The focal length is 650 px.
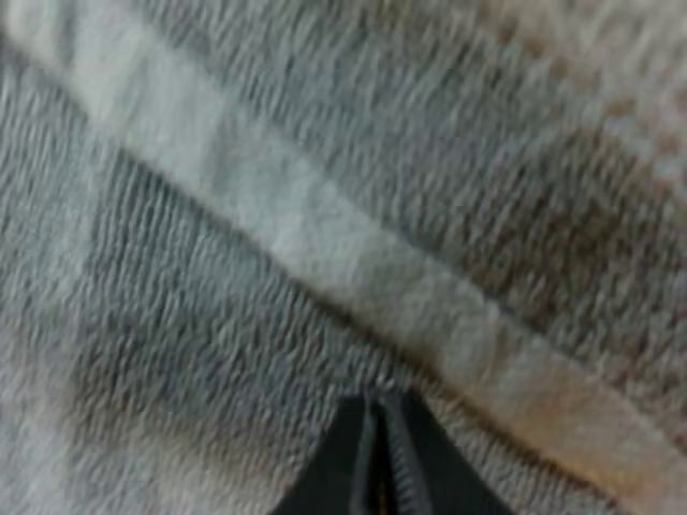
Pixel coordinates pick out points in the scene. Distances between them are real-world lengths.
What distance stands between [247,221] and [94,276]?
1.28 inches

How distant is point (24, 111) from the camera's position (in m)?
0.119

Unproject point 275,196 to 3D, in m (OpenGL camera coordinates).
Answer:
(-0.013, 0.012, -0.113)

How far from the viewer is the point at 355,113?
0.352ft

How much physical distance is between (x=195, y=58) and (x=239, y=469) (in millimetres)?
77

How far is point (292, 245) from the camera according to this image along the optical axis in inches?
4.47

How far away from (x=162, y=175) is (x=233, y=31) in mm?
28

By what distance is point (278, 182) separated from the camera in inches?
4.44

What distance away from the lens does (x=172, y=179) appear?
0.116 m

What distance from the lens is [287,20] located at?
0.106 meters

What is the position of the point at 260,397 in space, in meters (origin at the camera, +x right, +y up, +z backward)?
(-0.017, -0.025, -0.123)

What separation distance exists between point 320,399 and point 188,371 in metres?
0.026

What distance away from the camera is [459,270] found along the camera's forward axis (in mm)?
110

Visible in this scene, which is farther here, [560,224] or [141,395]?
[141,395]

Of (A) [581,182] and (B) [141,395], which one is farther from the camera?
(B) [141,395]

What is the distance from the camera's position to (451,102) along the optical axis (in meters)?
0.103

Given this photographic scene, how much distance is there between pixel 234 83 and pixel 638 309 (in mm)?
76

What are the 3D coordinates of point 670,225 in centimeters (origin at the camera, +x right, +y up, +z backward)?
(4.9, 0.6, -10.1)

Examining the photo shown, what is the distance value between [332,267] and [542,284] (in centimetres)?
3.5

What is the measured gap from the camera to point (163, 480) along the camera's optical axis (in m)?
0.132
